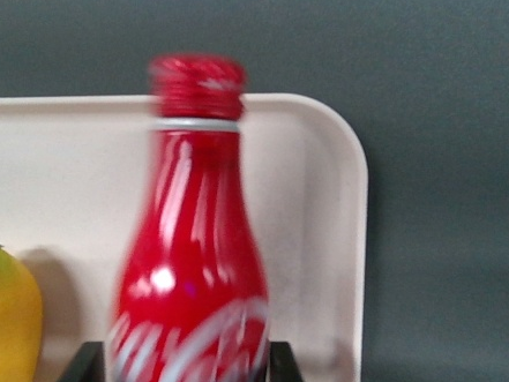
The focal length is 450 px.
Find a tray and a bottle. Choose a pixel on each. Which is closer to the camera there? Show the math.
Tray: pixel (39, 174), depth ≈ 21.7 cm
Bottle: pixel (188, 330), depth ≈ 10.7 cm
Depths: 10.7 < 21.7
Closer: bottle
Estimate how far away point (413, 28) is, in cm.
19.0
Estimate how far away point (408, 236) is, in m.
0.185
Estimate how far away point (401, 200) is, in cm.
18.7
